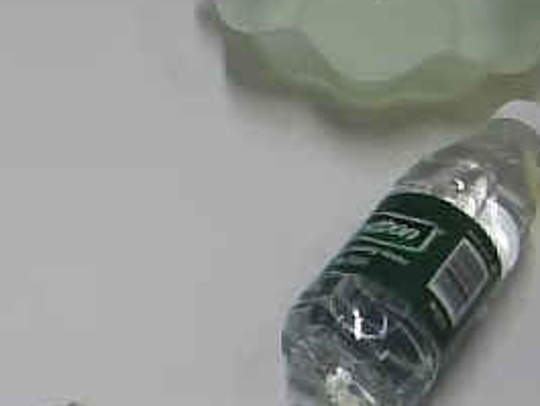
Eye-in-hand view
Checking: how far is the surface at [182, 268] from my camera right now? About 452 mm.
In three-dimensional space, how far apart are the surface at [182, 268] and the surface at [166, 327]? About 34 mm.
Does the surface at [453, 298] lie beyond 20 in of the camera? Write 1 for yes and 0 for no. 0
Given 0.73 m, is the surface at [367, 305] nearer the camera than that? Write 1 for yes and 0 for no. 1
